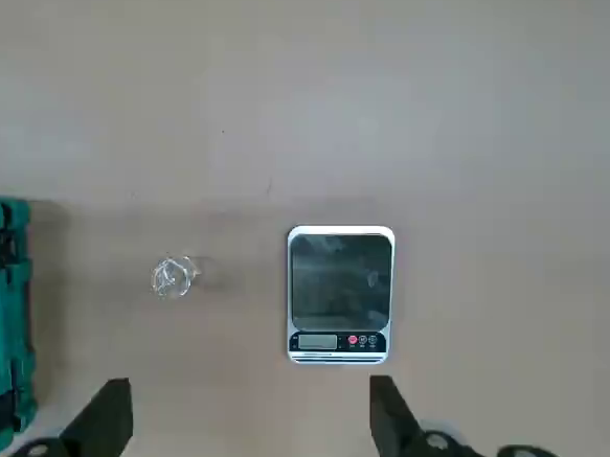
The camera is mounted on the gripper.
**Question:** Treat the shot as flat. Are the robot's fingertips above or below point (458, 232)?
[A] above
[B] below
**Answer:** B

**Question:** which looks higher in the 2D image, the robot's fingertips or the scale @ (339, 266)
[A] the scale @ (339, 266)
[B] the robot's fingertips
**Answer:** A

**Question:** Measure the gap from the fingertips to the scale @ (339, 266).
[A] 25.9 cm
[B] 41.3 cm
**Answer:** B

